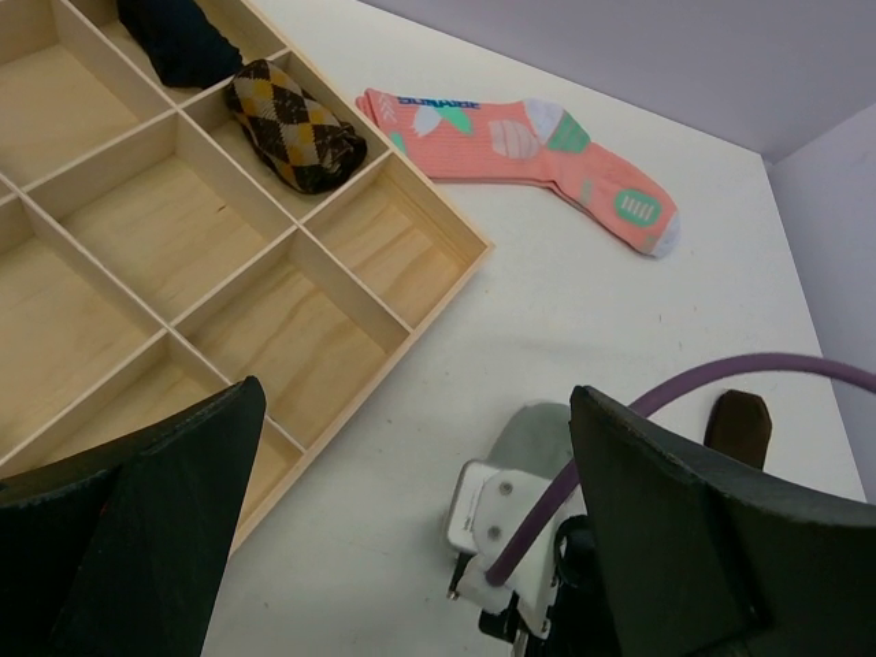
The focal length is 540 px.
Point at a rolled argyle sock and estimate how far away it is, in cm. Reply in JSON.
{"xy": [294, 126], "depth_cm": 37.7}
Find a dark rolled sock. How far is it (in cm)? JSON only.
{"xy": [178, 39], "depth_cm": 37.9}
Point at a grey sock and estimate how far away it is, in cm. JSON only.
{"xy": [541, 431], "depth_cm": 45.5}
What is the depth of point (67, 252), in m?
0.315
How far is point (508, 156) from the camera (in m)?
0.526
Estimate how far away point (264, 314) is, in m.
0.379
